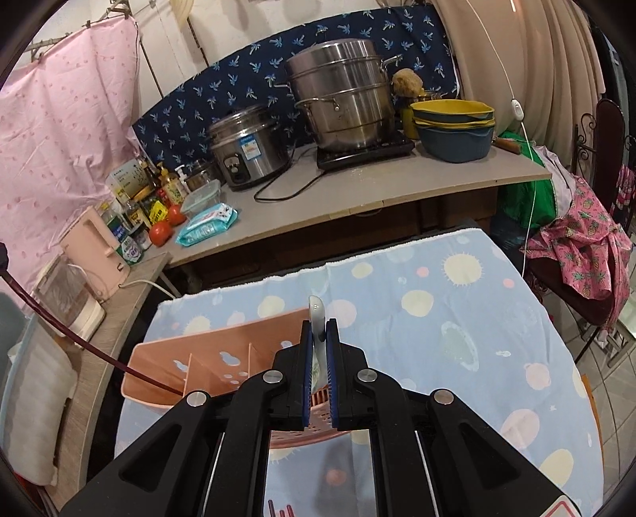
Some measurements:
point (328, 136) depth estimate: 24.4 inches.
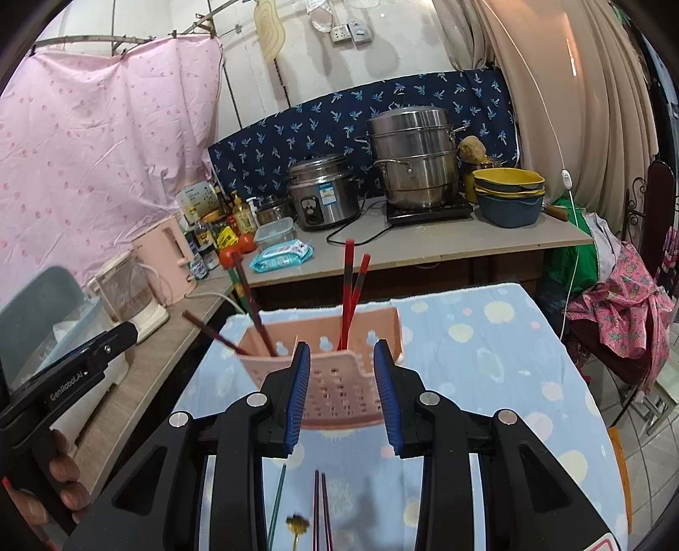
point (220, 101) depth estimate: 40.7 inches.
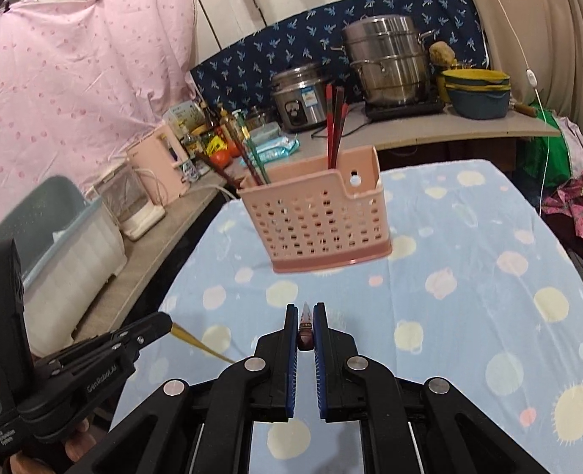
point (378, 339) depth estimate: 10.3 inches.
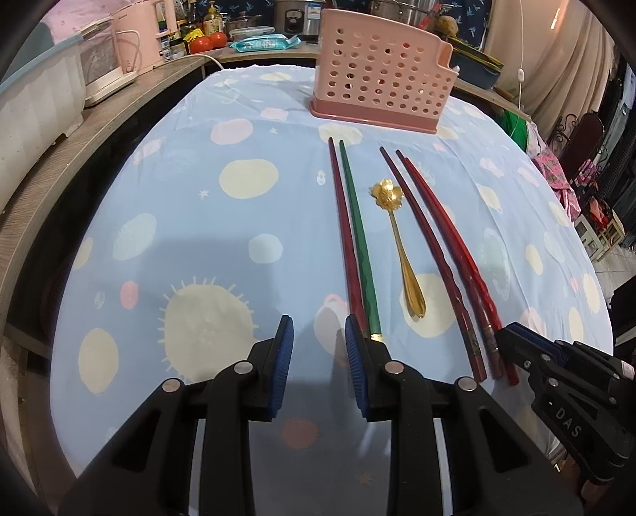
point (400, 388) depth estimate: 2.6 inches.
